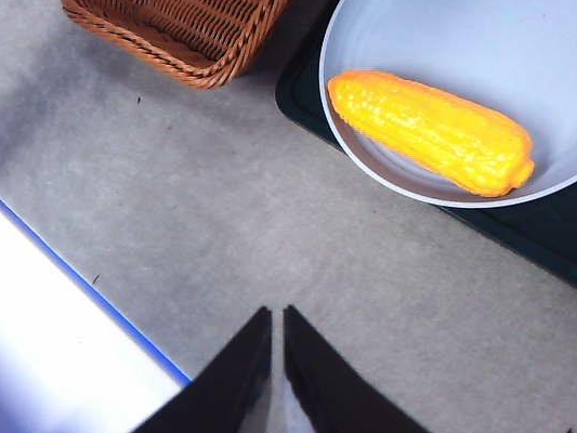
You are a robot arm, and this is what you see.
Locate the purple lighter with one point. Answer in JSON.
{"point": null}
How far does point (460, 117) lie from the point of view of this shot (metres)? Answer in JSON.
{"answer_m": 0.287}
What's the distance from my viewpoint to the plate at pixel (483, 21) (metres)? Answer in JSON.
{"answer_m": 0.331}
